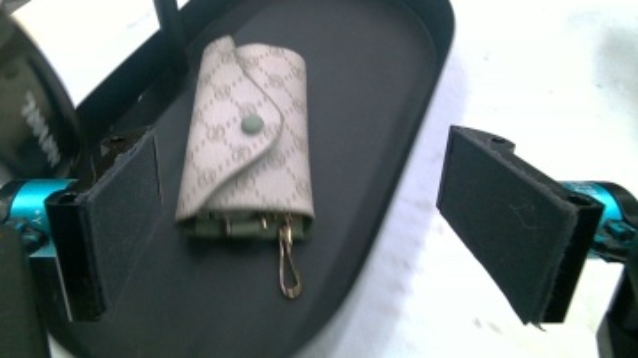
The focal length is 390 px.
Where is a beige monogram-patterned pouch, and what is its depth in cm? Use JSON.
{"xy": [245, 194], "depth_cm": 16.5}
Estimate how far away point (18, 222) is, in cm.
7.6
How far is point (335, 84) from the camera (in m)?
0.24
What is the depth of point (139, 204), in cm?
9.2
